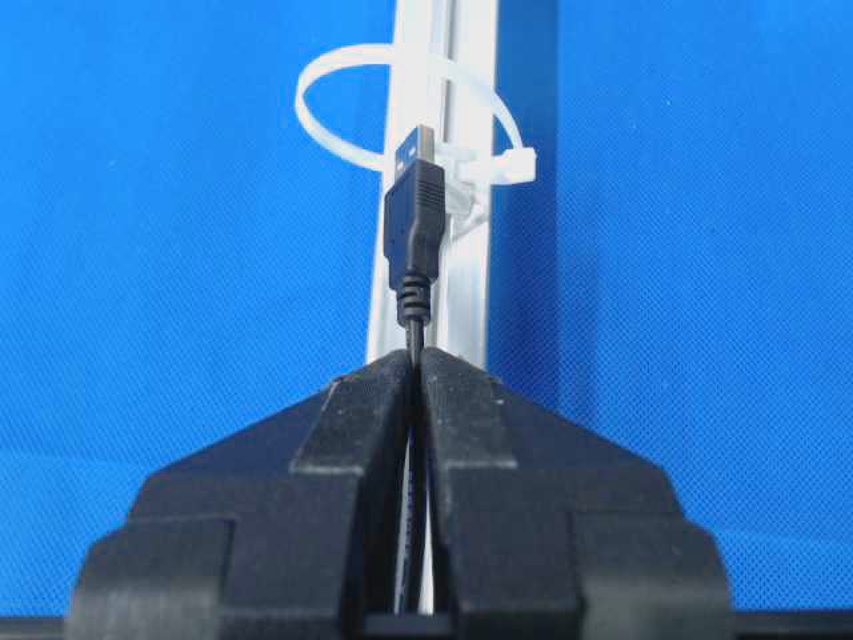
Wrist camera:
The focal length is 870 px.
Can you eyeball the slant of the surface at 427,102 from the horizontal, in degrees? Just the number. 27
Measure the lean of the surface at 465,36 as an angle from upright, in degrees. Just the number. 68
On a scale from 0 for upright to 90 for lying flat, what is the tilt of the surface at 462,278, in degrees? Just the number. 87
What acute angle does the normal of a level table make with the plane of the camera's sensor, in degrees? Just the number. 68
